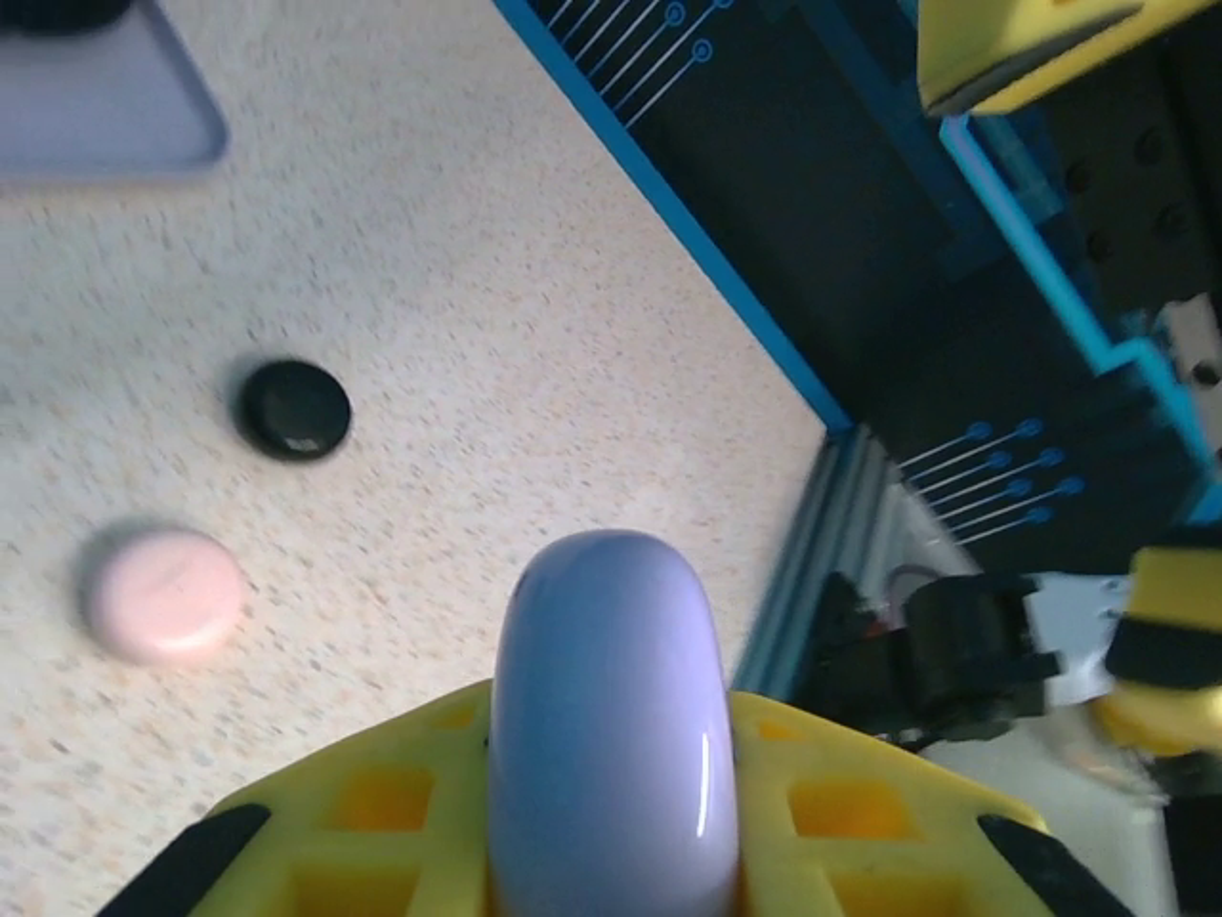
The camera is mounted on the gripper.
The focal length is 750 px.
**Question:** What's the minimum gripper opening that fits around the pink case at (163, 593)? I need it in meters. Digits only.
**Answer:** 0.049

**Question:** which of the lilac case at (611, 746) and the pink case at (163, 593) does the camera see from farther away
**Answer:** pink case

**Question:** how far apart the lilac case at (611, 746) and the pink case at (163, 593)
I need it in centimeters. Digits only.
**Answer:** 25.6

